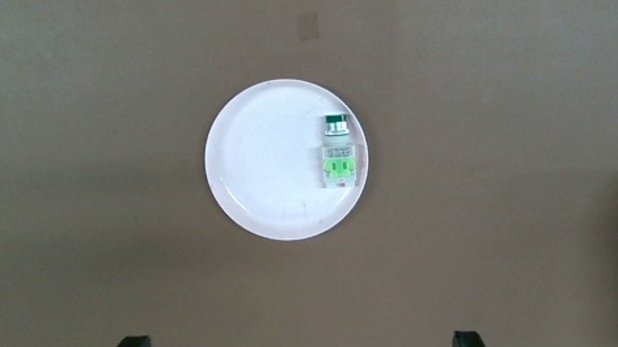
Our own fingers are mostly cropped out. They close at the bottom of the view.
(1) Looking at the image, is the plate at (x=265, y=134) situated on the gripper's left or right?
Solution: left
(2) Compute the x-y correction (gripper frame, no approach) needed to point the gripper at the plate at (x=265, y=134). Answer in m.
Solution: 0.074 to the left, 0.046 up
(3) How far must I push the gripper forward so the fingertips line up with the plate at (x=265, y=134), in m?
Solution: 0.426
